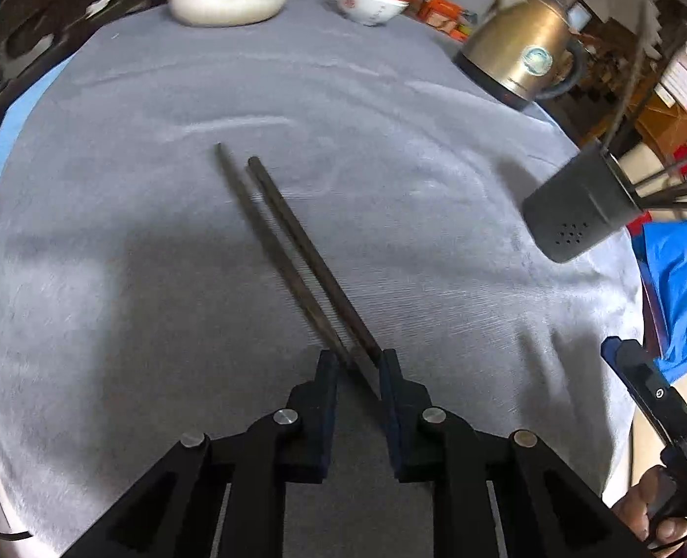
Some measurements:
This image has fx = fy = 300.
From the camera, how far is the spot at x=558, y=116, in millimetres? 1937 mm
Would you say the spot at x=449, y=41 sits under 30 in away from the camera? yes
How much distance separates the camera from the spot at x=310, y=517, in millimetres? 98 mm
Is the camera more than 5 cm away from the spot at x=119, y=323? yes
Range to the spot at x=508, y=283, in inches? 7.5 in
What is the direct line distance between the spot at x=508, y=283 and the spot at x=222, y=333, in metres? 0.182 m
